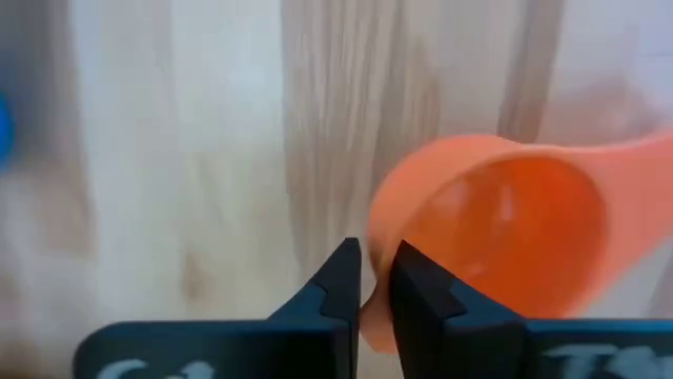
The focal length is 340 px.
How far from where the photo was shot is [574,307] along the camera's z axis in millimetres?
113

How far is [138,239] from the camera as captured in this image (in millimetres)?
157

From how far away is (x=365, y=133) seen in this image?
137mm

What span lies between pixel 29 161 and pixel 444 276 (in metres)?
0.182

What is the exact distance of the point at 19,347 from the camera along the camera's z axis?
0.582 ft

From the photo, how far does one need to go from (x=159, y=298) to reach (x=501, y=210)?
15.9 cm

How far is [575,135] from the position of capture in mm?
132

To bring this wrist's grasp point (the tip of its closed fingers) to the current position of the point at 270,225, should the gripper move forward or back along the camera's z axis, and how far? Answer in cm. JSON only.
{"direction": "forward", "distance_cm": 4.1}

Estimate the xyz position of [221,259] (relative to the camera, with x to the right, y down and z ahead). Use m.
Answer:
(-0.054, 0.031, 0.156)

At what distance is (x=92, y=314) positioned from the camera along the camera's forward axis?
0.555 feet

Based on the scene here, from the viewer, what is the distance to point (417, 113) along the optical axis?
134 millimetres

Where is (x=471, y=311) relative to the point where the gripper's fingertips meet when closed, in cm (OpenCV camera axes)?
(1.4, 0.2, -4.9)

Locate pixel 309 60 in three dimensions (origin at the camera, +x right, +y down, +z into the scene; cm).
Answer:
(-1.2, -5.1, 13.2)

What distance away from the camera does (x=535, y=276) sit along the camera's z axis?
122 millimetres

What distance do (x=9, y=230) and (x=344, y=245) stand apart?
0.171m

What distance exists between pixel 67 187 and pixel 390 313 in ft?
0.504

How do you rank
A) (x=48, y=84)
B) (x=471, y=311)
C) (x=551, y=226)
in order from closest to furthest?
1. (x=471, y=311)
2. (x=551, y=226)
3. (x=48, y=84)

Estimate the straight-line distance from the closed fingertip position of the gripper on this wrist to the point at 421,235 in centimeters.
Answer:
3.0

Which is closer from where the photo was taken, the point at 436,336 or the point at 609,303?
the point at 436,336

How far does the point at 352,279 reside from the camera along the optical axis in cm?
7.6

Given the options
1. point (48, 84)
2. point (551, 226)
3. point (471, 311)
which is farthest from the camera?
point (48, 84)

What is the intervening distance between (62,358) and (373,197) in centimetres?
18.5

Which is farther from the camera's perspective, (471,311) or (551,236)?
(551,236)

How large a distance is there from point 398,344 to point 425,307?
0.095 ft

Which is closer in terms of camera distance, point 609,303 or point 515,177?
point 515,177

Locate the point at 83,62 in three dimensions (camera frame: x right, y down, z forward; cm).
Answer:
(-10.5, -5.4, 13.8)

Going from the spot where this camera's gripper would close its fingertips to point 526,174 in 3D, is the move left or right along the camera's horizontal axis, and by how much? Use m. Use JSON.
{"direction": "right", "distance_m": 0.055}
